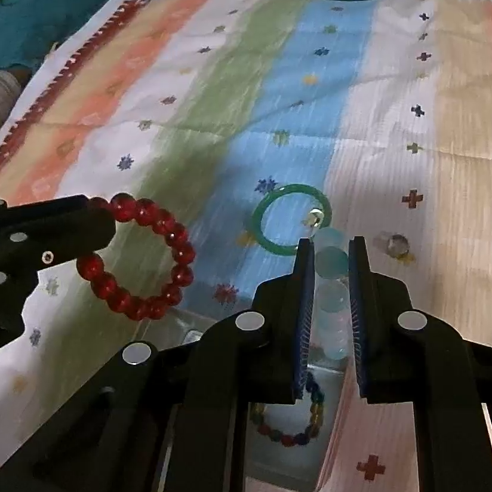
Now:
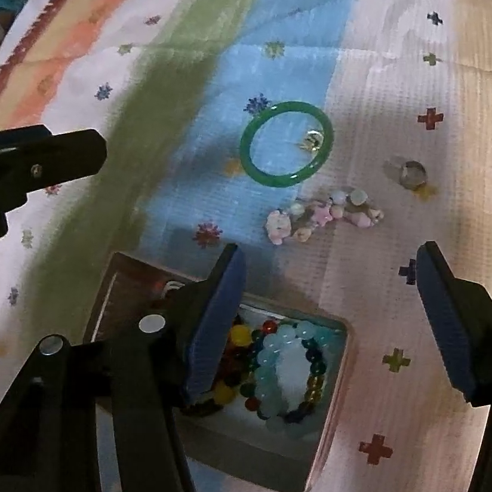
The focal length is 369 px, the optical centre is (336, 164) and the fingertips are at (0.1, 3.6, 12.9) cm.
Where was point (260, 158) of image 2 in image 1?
[269, 231]
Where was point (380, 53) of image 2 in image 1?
[371, 143]
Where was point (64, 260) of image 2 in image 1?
[88, 308]
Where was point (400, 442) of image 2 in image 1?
[392, 464]
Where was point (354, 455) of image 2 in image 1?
[353, 473]
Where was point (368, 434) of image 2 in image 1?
[365, 455]
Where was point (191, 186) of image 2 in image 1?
[209, 254]
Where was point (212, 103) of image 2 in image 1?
[226, 183]
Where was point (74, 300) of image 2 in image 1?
[97, 343]
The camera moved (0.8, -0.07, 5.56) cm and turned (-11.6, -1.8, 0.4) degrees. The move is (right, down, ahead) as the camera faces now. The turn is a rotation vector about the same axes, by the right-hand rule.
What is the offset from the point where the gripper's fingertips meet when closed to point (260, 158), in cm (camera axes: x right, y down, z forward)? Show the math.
In image 1: (269, 231)
Lens distortion: small
Without the rotation = (269, 231) rotated by (11.6, 1.8, -0.4) degrees = (282, 156)
Shift in x = 282 - 260 = 22 px
Pixels from centre = 282 - 336 = -54 px
Depth = (focal length * move right - pixels from centre * move ahead) / shift = (369 * 0.8 - (-54) * 5.56) / 22 = (295.2 - (-300.24)) / 22 = 595.44 / 22 = 27.1 cm
Right of the camera = (x - centre x) * depth / focal length = (260 - 336) * 27.1 / 369 = -5.6 cm
Down from the camera = (y - centre y) * depth / focal length = (158 - 164) * 27.1 / 369 = -0.4 cm
From the fingertips = (right, down, depth) - fingertips = (-5.6, -0.4, 27.1) - (0.1, 3.6, 12.9) = (-5.7, -4.0, 14.2) cm
Between the fingers? no
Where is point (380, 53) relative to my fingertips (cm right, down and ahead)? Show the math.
In image 1: (371, 143)
Lens distortion: too large to triangulate
Estimated depth ~ 30.5 cm
Right of the camera ~ 3.8 cm
Down from the camera ~ -9.5 cm
From the fingertips = (right, down, depth) - fingertips = (3.8, -9.5, 30.5) - (0.1, 3.6, 12.9) = (3.7, -13.1, 17.6) cm
Between the fingers? no
